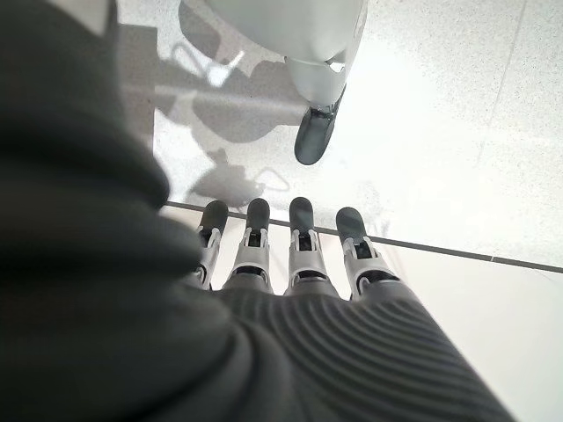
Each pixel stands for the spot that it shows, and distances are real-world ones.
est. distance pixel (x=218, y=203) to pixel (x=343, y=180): 44.8 cm
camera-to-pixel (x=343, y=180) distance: 53.7 cm
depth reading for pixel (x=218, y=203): 13.9 cm
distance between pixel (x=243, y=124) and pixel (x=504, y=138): 49.6 cm
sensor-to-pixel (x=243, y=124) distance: 53.0 cm
